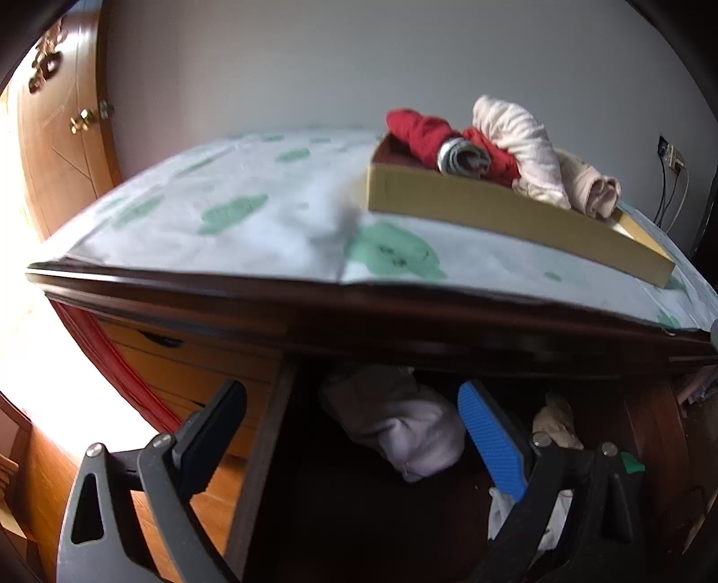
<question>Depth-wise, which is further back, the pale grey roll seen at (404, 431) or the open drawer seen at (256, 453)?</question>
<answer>pale grey roll</answer>
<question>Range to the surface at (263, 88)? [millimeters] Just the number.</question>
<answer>470</answer>
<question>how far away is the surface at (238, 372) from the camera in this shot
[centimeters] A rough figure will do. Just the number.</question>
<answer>25</answer>
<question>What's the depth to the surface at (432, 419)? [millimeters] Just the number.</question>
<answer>185</answer>
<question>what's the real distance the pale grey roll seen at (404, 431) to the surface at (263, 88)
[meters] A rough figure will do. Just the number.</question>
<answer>0.71</answer>
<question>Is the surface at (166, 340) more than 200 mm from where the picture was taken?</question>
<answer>yep</answer>
